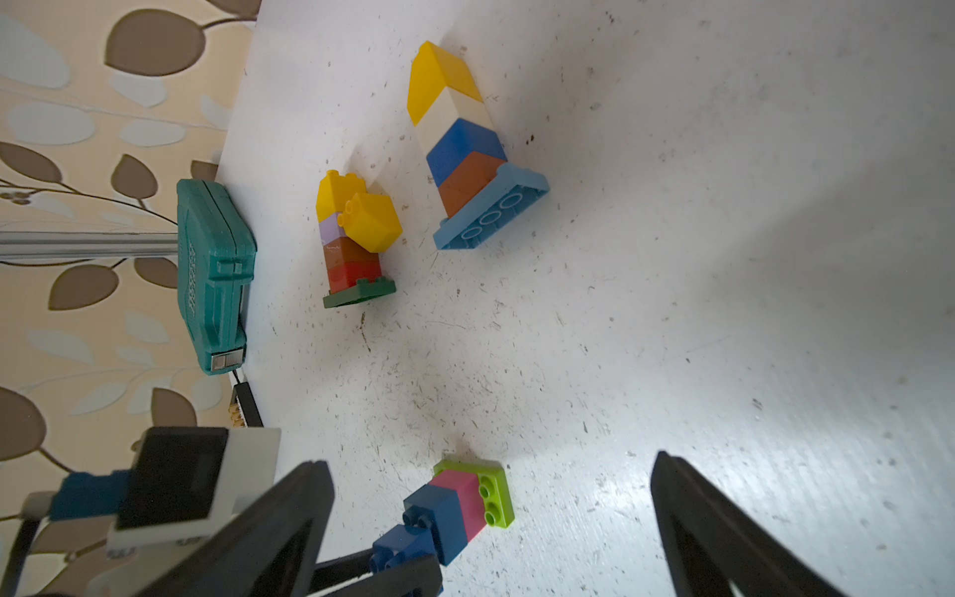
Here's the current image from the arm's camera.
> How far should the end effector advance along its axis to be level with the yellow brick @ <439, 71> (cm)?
14.8 centimetres.
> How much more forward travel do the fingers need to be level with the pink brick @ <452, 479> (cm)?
8.5 centimetres.
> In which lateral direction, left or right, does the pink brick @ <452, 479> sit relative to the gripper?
Left.
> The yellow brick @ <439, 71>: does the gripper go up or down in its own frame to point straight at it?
Up.
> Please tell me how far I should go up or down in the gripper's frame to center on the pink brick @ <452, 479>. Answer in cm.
11.7 centimetres down.
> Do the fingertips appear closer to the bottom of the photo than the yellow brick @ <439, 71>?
Yes.
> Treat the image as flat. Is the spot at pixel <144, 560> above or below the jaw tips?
Below.
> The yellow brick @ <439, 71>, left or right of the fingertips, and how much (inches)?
1.0 inches left.
